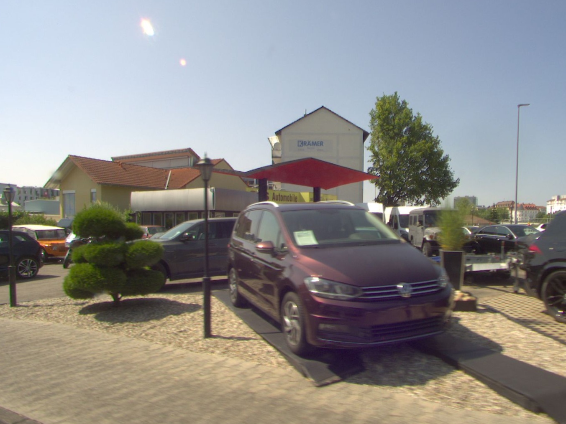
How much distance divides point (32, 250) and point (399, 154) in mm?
40134

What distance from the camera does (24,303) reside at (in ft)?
27.0

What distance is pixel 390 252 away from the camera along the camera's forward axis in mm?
4442

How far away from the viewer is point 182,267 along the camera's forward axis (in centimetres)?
1030

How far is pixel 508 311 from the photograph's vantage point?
6.55 metres

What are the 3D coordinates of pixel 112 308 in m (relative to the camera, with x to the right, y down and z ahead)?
(-2.92, 1.60, 7.19)

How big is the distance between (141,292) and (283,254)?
10.4ft

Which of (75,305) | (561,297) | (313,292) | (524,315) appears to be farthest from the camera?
(75,305)

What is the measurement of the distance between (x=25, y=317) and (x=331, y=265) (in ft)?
19.6

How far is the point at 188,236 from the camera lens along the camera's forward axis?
10298 millimetres

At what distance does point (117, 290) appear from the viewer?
6.71m

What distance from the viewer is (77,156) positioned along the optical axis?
1346 inches

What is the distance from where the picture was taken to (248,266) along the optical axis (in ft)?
19.5

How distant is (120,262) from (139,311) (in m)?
0.82

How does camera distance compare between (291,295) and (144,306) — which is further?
(144,306)

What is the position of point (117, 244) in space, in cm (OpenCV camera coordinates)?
(-261, 50, 666)

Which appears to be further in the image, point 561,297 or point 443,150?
point 443,150

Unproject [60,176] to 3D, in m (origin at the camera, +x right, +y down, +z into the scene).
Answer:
(-18.52, -2.79, 35.84)

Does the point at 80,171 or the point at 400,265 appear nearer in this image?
the point at 400,265

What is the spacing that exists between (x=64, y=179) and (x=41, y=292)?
94.2ft

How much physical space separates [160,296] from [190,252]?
2.24 meters

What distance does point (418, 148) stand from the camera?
153ft

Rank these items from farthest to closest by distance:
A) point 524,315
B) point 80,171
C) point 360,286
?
point 80,171
point 524,315
point 360,286
